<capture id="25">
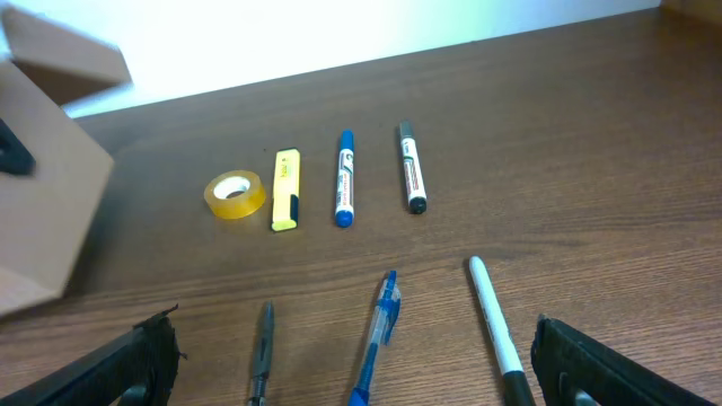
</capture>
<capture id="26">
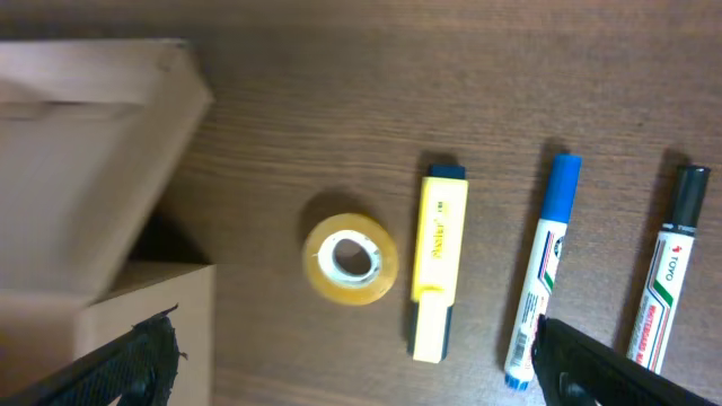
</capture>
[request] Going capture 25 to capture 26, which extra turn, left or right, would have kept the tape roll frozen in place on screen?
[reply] right
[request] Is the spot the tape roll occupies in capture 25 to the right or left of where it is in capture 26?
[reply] left
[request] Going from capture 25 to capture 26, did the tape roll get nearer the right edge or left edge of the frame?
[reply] right edge
